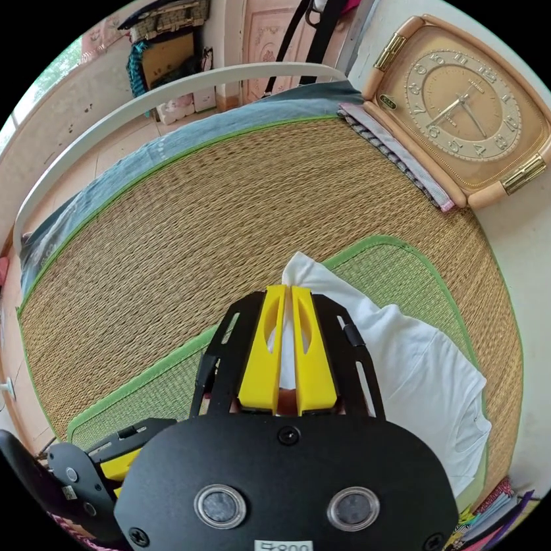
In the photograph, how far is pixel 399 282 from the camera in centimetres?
22.7

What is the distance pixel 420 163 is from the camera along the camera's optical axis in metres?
0.279

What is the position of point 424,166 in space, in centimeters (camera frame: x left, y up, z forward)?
(-31.2, 24.3, 27.7)

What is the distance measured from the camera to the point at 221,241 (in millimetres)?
227

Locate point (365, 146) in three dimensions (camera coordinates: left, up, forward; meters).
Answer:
(-0.181, 0.274, 0.306)

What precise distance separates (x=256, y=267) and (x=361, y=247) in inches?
5.70

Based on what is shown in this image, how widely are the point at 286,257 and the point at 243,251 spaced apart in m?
0.053

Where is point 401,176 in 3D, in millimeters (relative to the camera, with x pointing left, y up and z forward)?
(-247, 205, 290)

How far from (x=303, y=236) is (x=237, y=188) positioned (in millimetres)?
119

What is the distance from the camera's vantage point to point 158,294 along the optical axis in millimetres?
204

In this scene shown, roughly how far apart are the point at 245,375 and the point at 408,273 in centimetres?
27.1

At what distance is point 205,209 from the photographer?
0.785 ft

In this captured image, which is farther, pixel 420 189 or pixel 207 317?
pixel 420 189

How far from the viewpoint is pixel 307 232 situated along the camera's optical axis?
238 millimetres

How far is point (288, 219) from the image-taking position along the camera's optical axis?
24.2cm

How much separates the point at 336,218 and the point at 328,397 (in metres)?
0.239

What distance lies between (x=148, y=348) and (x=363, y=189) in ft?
1.271

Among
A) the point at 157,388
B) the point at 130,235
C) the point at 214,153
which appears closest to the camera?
the point at 157,388

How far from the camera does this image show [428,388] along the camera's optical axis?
0.182m

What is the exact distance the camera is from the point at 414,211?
0.871ft

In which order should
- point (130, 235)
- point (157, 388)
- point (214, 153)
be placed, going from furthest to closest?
point (214, 153), point (130, 235), point (157, 388)
